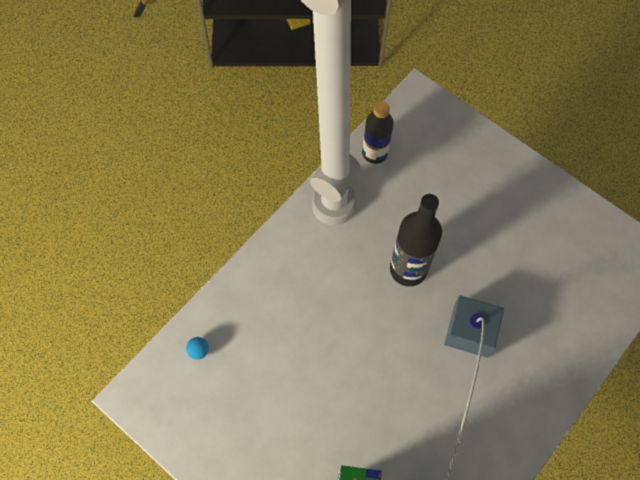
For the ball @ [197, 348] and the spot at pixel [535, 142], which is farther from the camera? The spot at pixel [535, 142]
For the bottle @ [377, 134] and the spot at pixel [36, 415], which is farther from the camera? The spot at pixel [36, 415]
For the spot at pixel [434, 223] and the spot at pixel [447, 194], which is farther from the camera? The spot at pixel [447, 194]
